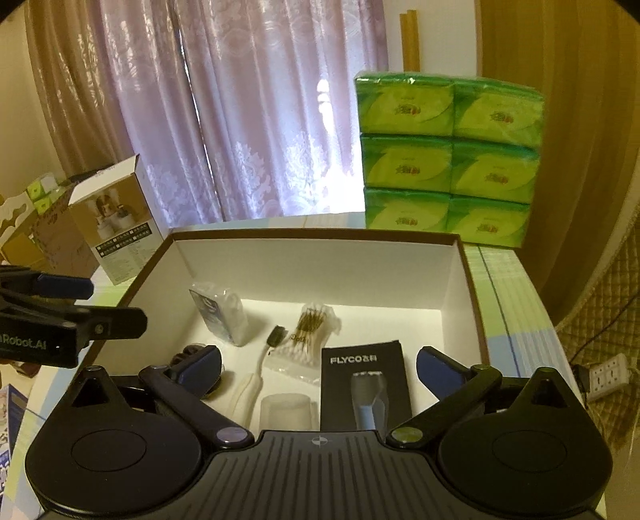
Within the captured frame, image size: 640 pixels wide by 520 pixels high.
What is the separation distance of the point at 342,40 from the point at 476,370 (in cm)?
125.4

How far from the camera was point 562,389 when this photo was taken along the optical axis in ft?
0.201

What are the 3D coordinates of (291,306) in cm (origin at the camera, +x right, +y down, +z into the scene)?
(-3.6, 3.8, 39.2)

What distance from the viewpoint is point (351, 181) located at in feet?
4.388

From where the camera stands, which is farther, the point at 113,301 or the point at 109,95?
the point at 109,95

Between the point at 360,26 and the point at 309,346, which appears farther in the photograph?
the point at 360,26

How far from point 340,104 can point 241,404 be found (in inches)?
46.80

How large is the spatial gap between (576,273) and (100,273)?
1190 mm

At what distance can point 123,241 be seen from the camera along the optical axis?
1.419 ft

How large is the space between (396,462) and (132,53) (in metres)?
1.592

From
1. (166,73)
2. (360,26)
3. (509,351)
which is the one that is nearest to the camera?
(509,351)

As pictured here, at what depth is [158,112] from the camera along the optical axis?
1.089 meters

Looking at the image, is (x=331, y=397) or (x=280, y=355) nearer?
(x=331, y=397)

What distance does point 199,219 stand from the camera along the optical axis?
148.9cm

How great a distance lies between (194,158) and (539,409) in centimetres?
147.6

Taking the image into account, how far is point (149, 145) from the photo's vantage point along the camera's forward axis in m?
1.202

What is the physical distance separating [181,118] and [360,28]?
0.859 meters

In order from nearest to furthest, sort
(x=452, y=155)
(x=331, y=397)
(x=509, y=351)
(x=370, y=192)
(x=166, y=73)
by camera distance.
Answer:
(x=331, y=397) < (x=509, y=351) < (x=452, y=155) < (x=370, y=192) < (x=166, y=73)

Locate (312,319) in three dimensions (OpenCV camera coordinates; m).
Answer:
(-0.008, 0.049, 0.339)

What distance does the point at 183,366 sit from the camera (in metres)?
0.098

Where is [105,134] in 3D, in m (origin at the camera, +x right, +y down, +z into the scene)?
(-1.072, -0.714, 1.088)

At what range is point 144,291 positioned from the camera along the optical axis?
30.3 cm

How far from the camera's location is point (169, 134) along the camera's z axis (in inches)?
45.96
